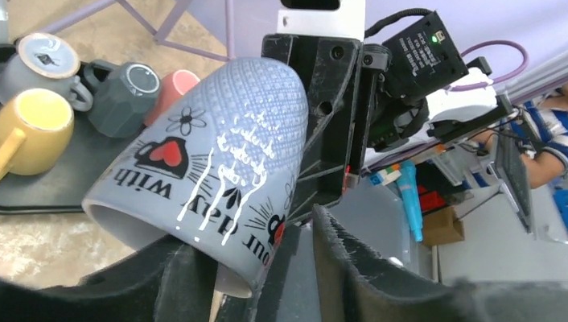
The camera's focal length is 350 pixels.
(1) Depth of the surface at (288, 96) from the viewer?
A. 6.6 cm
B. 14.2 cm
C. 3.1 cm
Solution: B. 14.2 cm
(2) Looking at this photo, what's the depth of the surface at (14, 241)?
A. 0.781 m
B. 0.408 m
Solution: B. 0.408 m
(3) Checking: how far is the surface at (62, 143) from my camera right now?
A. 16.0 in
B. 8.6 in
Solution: A. 16.0 in
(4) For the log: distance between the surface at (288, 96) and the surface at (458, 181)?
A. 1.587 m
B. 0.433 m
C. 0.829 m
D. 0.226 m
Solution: A. 1.587 m
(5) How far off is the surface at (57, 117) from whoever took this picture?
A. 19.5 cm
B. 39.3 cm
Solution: B. 39.3 cm
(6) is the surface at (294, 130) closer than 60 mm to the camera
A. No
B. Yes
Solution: A. No
